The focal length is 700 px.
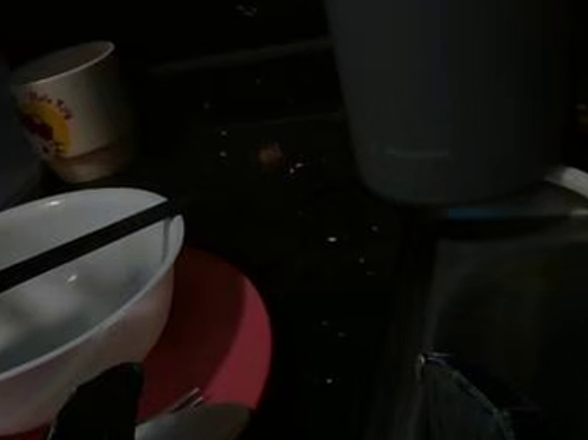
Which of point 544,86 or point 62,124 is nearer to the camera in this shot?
point 544,86

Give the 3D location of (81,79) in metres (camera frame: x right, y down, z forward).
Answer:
(-0.143, -0.095, 0.458)

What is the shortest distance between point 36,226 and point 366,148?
17.8 cm

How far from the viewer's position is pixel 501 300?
36.5 cm

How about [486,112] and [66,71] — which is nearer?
[486,112]

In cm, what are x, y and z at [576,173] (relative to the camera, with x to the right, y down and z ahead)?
(14.4, -2.3, 36.9)

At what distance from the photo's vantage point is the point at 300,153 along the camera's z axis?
45.5cm

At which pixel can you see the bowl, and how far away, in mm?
(16, 310), 323 mm

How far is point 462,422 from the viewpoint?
0.10 meters

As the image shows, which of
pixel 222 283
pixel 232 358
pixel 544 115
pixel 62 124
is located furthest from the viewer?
pixel 62 124

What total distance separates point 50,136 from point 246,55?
14.9cm

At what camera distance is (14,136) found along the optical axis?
48.7 cm

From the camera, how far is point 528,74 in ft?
1.08

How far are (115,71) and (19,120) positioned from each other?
7.9cm

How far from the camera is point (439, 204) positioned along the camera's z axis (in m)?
0.36

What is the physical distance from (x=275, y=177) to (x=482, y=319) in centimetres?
15.3

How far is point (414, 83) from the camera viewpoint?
1.085 feet

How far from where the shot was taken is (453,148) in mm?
343
